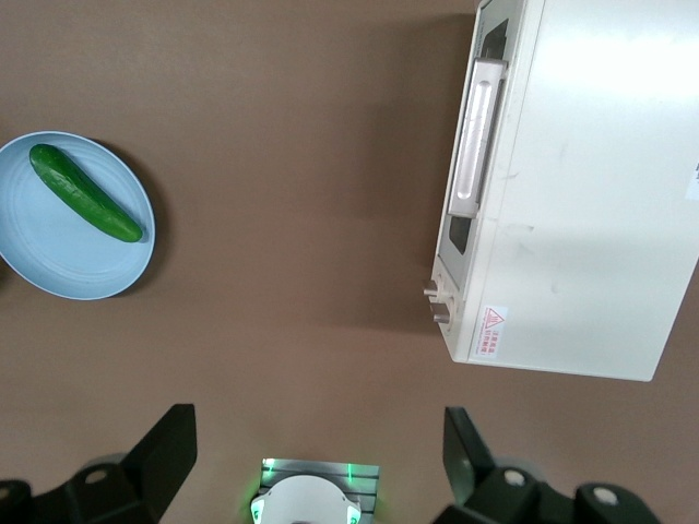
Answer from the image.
Prompt: How do I reposition the tool tip sideways and up or down so it's aimed at the oven? (Unit: mm) No need to be exact. Answer in a sentence.
Response: It needs 209 mm to the right and 92 mm up.

Prompt: Tell me the along-axis distance from the gripper's tips to the oven. (Unit: mm) No need to be exact. Tell me briefly.
Response: About 217 mm, forward only.

